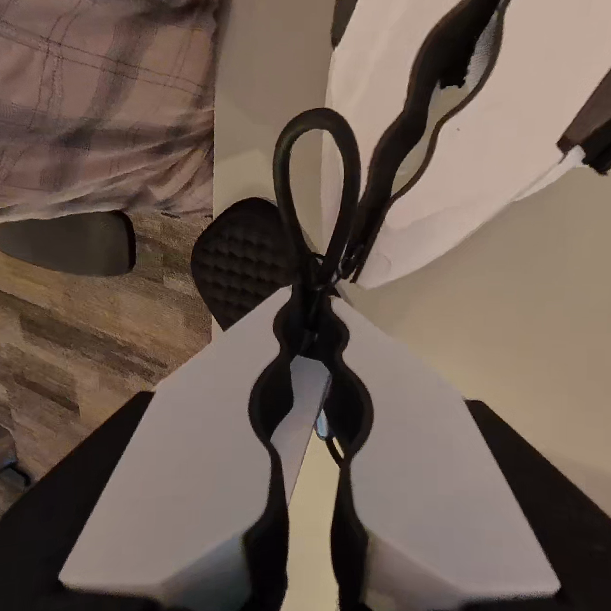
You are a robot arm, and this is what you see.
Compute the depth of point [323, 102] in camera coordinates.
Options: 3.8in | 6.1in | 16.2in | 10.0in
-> 16.2in
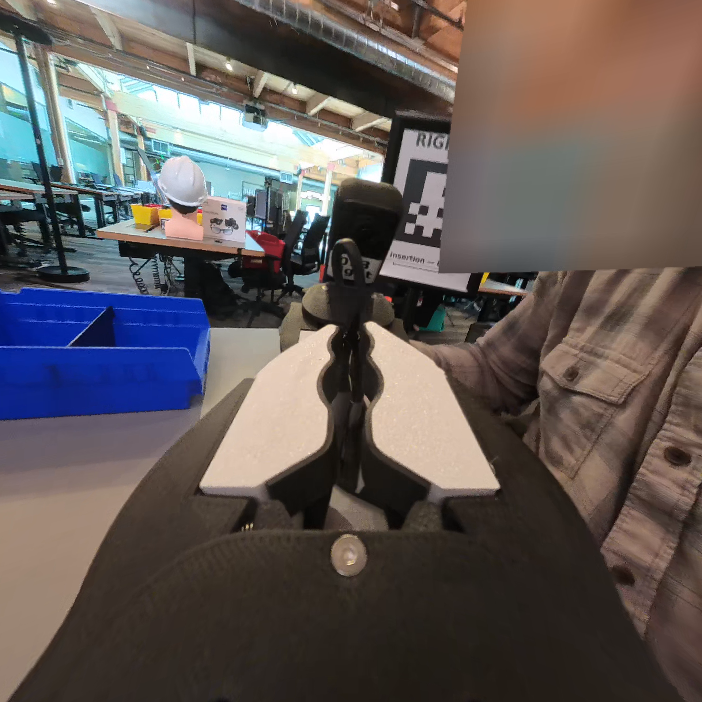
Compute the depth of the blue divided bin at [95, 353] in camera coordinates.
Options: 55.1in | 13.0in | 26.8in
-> 13.0in
